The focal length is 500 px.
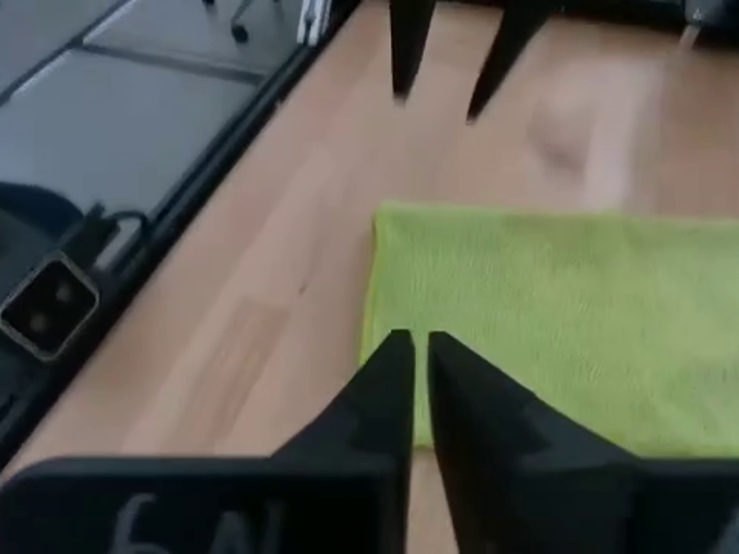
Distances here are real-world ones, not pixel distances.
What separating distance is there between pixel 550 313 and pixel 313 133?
0.22 metres

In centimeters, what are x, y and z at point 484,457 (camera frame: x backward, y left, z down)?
(-7.2, -1.7, 2.6)

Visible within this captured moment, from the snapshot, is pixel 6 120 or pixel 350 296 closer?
pixel 350 296

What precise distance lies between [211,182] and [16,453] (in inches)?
7.79

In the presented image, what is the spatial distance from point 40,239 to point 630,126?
14.96 inches

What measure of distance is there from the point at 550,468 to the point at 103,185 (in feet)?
5.05

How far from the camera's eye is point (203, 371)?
26.7 centimetres

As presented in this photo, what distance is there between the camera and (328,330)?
0.903ft

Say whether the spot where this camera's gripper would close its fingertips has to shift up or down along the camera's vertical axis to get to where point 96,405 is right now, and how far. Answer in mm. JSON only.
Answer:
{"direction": "down", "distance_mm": 48}

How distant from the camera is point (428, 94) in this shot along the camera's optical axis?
0.39 meters

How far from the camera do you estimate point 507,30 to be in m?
0.19

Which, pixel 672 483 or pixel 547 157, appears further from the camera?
pixel 547 157

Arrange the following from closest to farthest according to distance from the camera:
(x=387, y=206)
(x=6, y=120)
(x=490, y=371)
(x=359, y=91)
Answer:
(x=490, y=371), (x=387, y=206), (x=359, y=91), (x=6, y=120)

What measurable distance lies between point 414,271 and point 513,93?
0.19 meters

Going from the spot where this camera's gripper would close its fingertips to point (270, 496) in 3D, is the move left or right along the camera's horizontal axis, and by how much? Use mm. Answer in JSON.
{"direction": "left", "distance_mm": 20}

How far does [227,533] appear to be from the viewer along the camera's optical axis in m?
0.04

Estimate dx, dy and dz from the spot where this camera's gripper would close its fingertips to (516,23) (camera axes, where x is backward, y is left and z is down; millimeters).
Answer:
(-80, -43, -116)

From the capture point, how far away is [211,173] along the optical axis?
0.35 metres

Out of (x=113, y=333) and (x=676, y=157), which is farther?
(x=676, y=157)

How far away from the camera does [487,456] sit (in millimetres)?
71

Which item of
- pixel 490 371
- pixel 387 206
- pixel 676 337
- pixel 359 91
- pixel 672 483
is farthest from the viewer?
pixel 359 91

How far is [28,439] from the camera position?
253 mm

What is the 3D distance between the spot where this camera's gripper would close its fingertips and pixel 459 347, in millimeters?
13

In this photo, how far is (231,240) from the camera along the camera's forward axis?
32.0 cm

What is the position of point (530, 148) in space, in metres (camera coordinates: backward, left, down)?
(-0.350, -0.114, -0.091)

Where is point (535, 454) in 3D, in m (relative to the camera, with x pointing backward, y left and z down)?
(-0.059, -0.020, 0.021)

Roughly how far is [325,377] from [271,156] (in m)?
0.18
